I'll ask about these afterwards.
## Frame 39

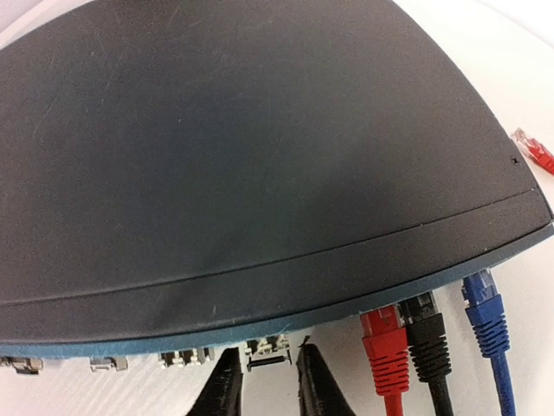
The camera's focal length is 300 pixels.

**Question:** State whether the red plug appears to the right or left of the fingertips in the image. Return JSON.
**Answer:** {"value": "right"}

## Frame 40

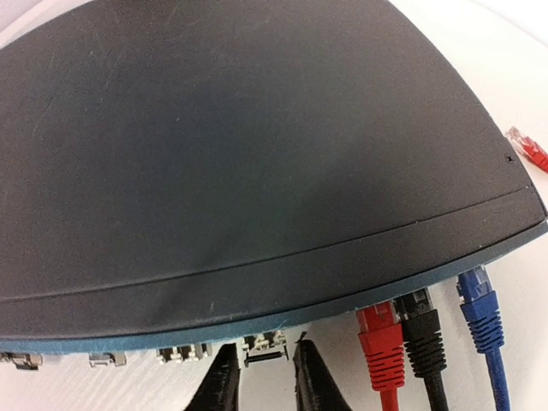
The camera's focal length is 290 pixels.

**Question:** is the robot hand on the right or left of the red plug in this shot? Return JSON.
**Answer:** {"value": "left"}

